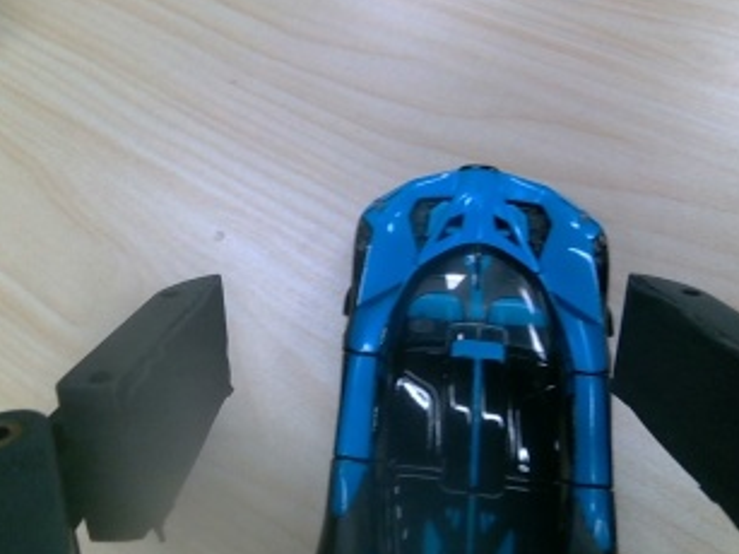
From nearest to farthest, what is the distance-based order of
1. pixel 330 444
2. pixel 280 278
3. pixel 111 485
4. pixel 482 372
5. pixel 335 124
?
pixel 111 485 → pixel 482 372 → pixel 330 444 → pixel 280 278 → pixel 335 124

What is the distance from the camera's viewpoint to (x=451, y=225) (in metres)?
0.143

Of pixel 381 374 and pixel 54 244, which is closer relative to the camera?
pixel 381 374

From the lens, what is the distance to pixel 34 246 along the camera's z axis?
0.183 m

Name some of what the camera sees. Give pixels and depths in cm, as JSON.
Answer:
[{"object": "blue toy car", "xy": [475, 381], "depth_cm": 10.0}]

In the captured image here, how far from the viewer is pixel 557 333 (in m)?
0.123

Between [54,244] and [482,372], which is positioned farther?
[54,244]

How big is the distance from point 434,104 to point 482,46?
32 mm

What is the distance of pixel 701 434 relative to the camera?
0.075 m

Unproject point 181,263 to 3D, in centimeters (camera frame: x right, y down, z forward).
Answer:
(-6.2, -0.4, 17.3)

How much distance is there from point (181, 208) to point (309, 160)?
0.155ft

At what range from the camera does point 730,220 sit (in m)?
0.156

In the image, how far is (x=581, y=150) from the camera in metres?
0.172

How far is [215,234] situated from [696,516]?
0.159 m

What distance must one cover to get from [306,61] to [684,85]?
0.136 meters

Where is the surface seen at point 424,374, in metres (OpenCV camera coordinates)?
(0.013, 0.023, 0.121)

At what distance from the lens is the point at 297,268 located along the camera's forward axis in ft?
0.549

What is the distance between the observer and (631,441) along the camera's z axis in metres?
0.136
